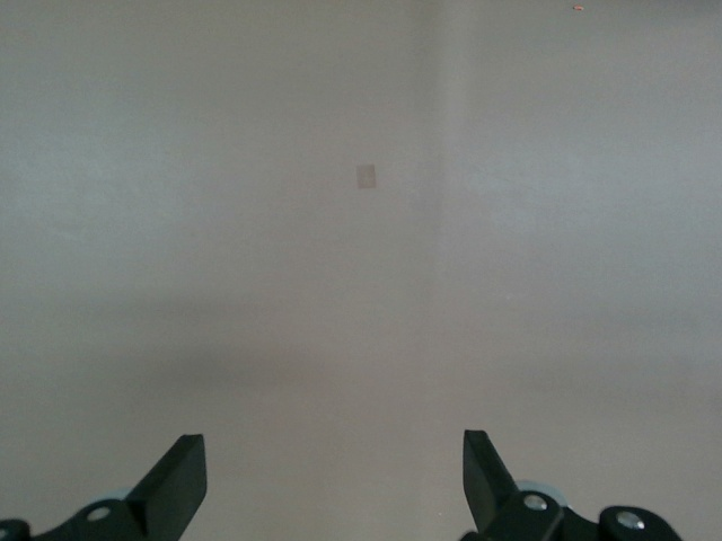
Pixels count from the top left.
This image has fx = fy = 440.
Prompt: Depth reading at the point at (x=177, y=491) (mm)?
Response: About 129 millimeters.

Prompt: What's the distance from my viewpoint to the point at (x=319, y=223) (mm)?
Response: The camera is 570 millimeters from the point at (x=319, y=223).

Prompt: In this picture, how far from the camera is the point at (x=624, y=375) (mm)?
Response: Roughly 596 millimeters.

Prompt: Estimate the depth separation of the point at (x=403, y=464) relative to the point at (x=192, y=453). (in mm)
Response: 462 millimeters.

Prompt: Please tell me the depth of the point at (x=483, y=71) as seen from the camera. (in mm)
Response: That's 556 millimeters.

